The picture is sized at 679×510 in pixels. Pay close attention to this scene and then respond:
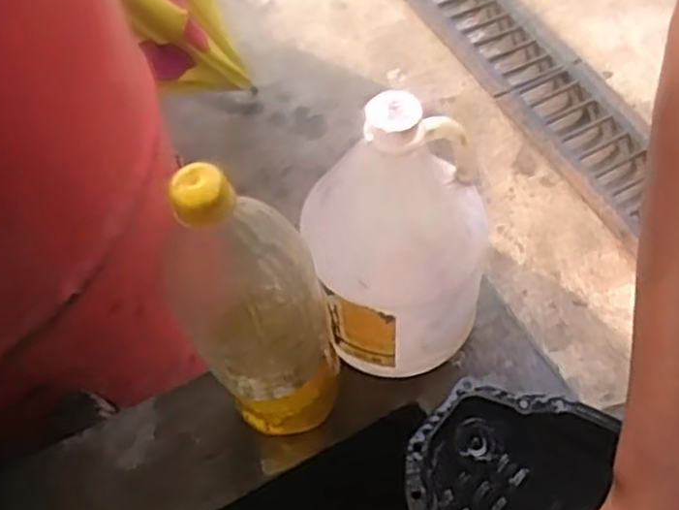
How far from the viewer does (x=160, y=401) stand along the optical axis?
69.3 centimetres

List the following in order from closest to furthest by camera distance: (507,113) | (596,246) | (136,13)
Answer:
(136,13) → (596,246) → (507,113)

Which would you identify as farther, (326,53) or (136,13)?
(326,53)

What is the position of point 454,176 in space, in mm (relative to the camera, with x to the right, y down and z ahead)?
(94, -63, 601)

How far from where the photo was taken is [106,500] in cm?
65.5

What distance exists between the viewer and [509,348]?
70.1 centimetres

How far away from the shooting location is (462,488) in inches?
24.12

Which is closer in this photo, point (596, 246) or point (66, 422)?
point (66, 422)

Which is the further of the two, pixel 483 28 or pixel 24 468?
pixel 483 28

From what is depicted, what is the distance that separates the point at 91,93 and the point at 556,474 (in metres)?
0.491

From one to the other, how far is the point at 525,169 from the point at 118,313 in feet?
3.064

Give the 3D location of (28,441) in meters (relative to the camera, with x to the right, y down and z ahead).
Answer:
(-0.265, 0.159, 0.681)

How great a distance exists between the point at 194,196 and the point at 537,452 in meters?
0.388

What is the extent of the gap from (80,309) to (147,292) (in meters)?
0.098

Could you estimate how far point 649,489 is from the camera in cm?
31.2

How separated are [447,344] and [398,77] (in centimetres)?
106.1

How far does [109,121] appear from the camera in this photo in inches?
26.02

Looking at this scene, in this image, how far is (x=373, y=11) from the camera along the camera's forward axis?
1.738 metres

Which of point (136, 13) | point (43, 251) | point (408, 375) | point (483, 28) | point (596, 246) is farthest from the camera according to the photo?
point (483, 28)

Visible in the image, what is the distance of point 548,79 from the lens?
156.7 centimetres

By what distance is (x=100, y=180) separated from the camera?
2.134 ft

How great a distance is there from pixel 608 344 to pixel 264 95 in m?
0.846

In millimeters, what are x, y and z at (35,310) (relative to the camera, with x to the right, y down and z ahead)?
(-235, 42, 614)
